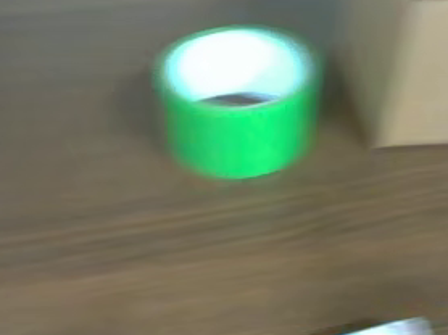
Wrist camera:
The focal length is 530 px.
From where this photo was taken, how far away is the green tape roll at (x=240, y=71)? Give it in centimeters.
roughly 35.3 cm
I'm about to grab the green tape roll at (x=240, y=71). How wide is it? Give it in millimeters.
roughly 89 mm
